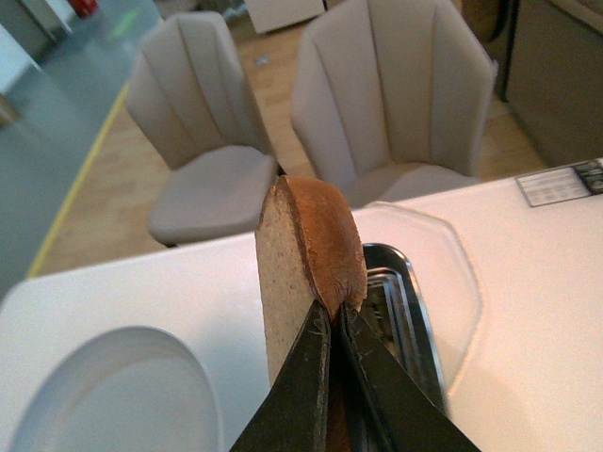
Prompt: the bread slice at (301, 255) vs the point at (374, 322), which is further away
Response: the point at (374, 322)

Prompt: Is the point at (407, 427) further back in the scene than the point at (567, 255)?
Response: no

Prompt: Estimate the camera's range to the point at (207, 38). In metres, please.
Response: 1.19 meters

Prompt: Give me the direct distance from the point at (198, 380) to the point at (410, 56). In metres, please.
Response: 0.91 meters

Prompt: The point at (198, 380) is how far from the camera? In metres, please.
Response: 0.34 meters

